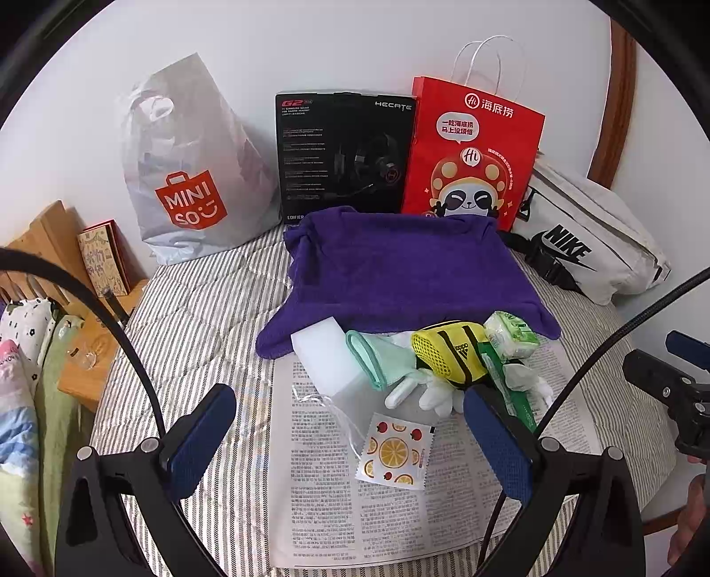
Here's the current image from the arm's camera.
[request] Which sits closer to the camera, the black headset box @ (342, 151) or the Miniso bag @ (191, 178), in this frame?
Options: the Miniso bag | the black headset box
[reply] the Miniso bag
[request] Which sits closer to the camera, the green tissue pack @ (510, 335) or the red paper bag @ (475, 151), in this frame?
Options: the red paper bag | the green tissue pack
[reply] the green tissue pack
[request] Which sits closer to the camera, the purple towel @ (408, 271) or the newspaper @ (391, 502), in this frame?
Options: the purple towel | the newspaper
[reply] the newspaper
[request] Measured side to side, is the white sponge block @ (326, 360) larger than 1 inch?
Options: Yes | No
[reply] Yes
[request] From where this photo was taken, how far away is the fruit-print sachet @ (393, 451)?
Options: 9 inches | 14 inches | 23 inches | 37 inches
[reply] 9 inches
[request] In three-dimensional space, how far apart are the mint cloth @ (377, 357) and the red paper bag @ (475, 151)?
Options: 10 inches | 14 inches
[reply] 14 inches
